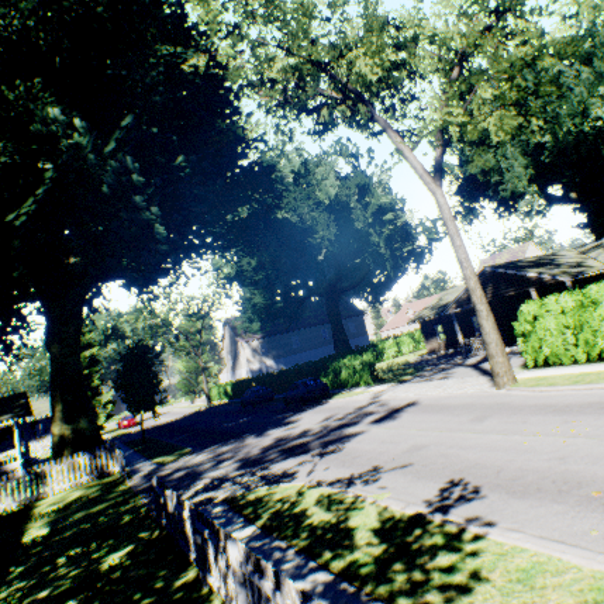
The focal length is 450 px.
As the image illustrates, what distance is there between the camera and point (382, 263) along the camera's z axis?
63201mm

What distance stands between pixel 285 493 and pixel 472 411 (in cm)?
723

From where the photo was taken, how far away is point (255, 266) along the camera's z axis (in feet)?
182

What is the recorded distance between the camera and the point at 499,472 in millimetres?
9821

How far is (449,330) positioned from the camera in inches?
1644

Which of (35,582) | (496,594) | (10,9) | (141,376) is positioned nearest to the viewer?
(496,594)

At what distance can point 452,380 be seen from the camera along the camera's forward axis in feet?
78.9

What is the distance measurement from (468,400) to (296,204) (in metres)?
32.3

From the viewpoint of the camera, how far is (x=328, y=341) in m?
69.7

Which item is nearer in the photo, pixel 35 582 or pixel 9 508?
pixel 35 582

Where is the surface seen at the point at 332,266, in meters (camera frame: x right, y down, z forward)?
(4.13, -4.76, 57.58)

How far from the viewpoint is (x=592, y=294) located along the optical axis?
2089cm

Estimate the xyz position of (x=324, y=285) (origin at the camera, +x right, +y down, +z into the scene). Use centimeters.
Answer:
(297, -237, 5620)

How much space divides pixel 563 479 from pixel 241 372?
60409mm

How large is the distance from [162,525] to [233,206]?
26.6 meters

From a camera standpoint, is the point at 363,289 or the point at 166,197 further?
the point at 363,289

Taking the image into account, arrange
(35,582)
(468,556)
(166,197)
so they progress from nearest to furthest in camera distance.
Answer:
(468,556) < (35,582) < (166,197)

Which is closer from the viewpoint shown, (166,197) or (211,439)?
(166,197)

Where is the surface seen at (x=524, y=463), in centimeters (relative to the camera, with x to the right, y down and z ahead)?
(482, 343, 983)

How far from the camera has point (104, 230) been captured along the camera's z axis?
1843cm

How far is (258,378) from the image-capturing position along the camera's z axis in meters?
53.6

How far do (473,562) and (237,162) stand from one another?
110 feet

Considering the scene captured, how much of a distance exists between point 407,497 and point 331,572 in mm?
2973
